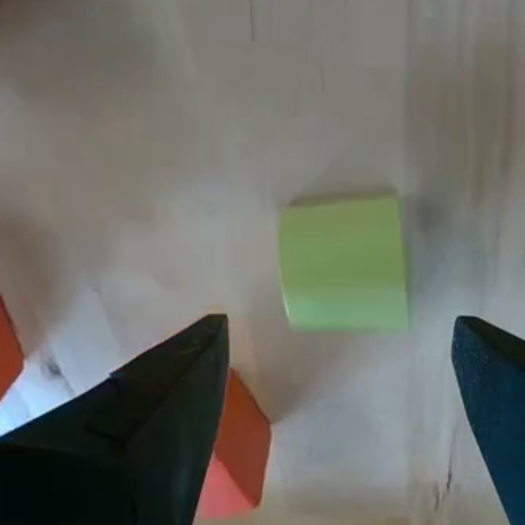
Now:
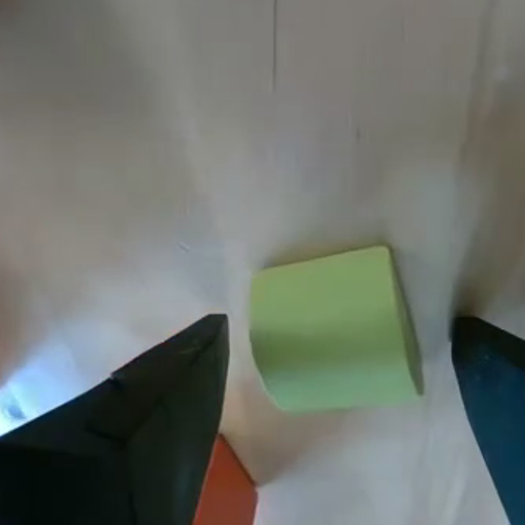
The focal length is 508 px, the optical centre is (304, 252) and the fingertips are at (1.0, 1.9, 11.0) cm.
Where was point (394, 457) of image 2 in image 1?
[393, 386]
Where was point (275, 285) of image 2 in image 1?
[296, 225]
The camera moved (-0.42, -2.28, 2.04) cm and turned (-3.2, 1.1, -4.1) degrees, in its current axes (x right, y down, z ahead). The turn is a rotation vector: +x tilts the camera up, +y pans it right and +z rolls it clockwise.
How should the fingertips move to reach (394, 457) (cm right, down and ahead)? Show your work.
Same point in image 1: (393, 386)
Lens distortion: small
Without the rotation = (393, 386) rotated by (3.2, -1.1, 4.1) degrees = (373, 361)
Disparity in y = 361 - 457 = -96 px
Pixels from centre = 361 - 252 = 109 px
Depth = (focal length * move down - pixels from centre * move ahead) / disparity = (508 * (-2.28) - 109 * 2.04) / (-96) = (-1158.24 - 222.36) / (-96) = -1380.6 / (-96) = 14.4 cm
Right of the camera = (x - centre x) * depth / focal length = (394 - 304) * 14.4 / 508 = 2.6 cm
Down from the camera = (y - centre y) * depth / focal length = (457 - 252) * 14.4 / 508 = 5.8 cm
Offset = (right, down, depth) - fingertips = (2.6, 5.8, 14.4) - (1.0, 1.9, 11.0) = (1.6, 3.9, 3.4) cm
If I closed now, would that point be between the fingertips? no
